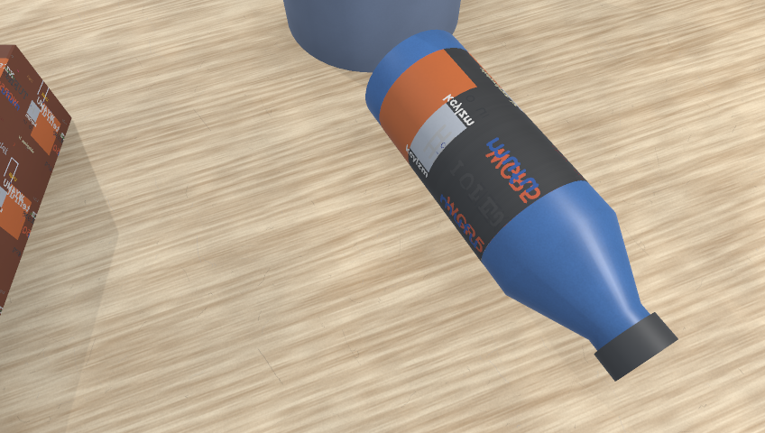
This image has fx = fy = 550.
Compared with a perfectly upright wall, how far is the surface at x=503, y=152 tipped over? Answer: 81°
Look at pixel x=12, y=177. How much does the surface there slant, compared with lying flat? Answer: 90°
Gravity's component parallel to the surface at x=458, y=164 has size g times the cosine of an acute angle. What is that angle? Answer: 44°
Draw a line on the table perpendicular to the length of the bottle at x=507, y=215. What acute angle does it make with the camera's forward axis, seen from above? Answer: 60°
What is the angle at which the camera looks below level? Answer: 60°
